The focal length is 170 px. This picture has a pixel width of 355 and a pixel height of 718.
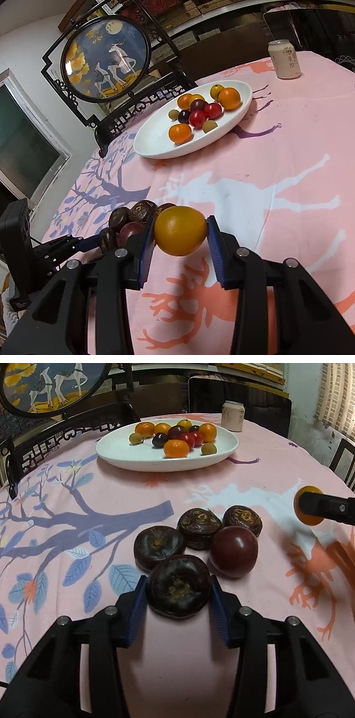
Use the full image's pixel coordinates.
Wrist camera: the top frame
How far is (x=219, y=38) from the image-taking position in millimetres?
785

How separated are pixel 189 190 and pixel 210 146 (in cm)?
8.2

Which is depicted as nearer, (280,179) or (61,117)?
(280,179)

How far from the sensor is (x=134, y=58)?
16.25 inches

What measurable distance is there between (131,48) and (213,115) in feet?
1.23

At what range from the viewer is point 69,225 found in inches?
13.77

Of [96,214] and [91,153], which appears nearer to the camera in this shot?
[96,214]

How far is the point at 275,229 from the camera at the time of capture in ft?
0.40

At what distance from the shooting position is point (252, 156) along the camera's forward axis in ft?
0.63

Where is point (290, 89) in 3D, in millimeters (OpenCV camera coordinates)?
(216, -170, 237)

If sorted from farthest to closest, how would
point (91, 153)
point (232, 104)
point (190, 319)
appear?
1. point (91, 153)
2. point (232, 104)
3. point (190, 319)

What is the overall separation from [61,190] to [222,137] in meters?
1.34

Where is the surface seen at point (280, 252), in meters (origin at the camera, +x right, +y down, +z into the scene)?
(0.083, 0.061, 0.107)

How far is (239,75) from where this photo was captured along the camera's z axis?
1.338 ft

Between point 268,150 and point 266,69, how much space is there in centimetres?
35.2

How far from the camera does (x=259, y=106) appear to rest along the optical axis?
25.0 centimetres

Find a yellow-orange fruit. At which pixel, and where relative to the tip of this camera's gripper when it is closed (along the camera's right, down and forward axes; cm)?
[180,230], offset (-0.3, -0.3, -2.2)

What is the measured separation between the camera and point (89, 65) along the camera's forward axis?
395 millimetres
